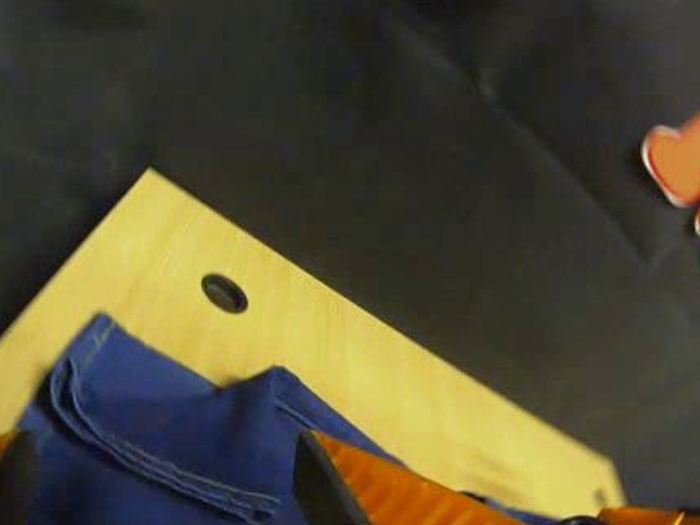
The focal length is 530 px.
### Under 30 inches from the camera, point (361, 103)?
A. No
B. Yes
B

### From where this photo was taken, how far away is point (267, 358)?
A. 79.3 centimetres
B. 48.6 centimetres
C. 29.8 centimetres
B

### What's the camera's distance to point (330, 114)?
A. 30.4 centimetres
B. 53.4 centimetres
B

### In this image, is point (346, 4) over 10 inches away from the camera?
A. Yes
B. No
A

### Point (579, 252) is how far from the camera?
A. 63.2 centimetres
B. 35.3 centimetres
A

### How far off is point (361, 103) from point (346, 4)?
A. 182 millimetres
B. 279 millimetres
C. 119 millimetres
C

